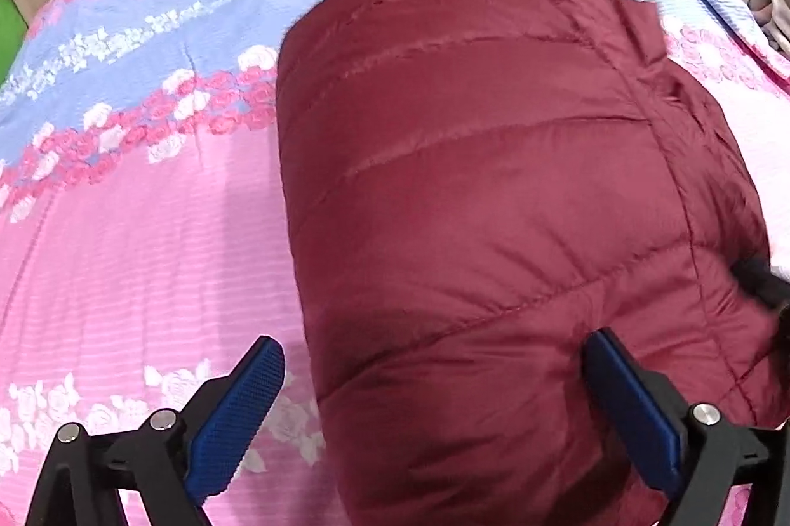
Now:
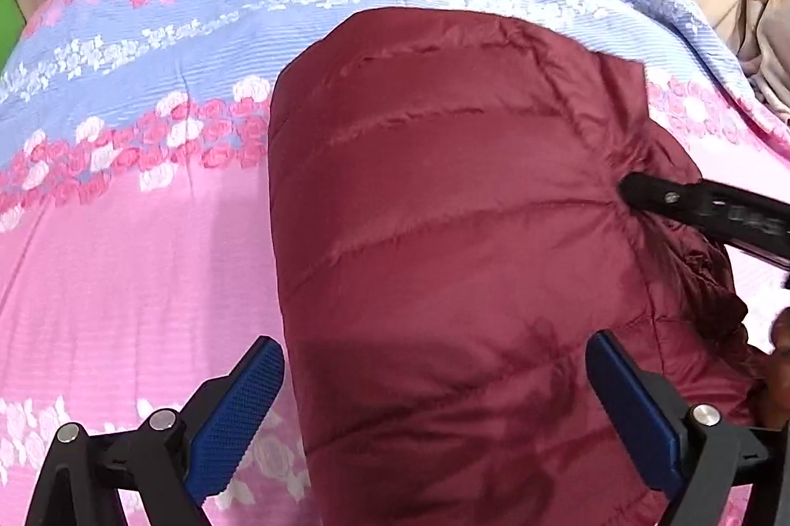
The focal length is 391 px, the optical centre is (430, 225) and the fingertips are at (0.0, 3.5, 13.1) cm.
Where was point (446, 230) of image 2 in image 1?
[470, 143]
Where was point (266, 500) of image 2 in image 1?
[278, 467]
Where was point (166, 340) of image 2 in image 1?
[175, 303]
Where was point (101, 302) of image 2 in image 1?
[110, 274]
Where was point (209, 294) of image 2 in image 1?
[218, 254]
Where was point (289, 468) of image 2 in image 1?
[302, 429]
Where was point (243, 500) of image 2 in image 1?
[254, 468]
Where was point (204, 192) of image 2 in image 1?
[213, 157]
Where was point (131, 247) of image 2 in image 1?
[140, 218]
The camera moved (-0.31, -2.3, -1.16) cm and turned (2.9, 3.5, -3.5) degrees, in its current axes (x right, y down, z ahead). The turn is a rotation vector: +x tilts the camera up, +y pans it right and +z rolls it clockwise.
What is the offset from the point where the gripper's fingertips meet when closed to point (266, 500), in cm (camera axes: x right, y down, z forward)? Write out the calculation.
Match in image 1: (278, 467)
Lens distortion: too large to triangulate
Depth by eye ~ 13.9 cm
Right of the camera ~ -7.8 cm
Down from the camera ~ 13.1 cm
From the fingertips = (right, down, depth) - fingertips = (-7.8, 13.1, 13.9) - (0.0, 3.5, 13.1) = (-7.8, 9.6, 0.8) cm
Between the fingers? no
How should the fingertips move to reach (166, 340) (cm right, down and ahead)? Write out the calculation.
Match in image 1: (175, 303)
Lens distortion: too large to triangulate
Depth by eye ~ 18.2 cm
Right of the camera ~ -15.3 cm
Down from the camera ~ 6.7 cm
From the fingertips = (right, down, depth) - fingertips = (-15.3, 6.7, 18.2) - (0.0, 3.5, 13.1) = (-15.3, 3.2, 5.1) cm
Between the fingers? no
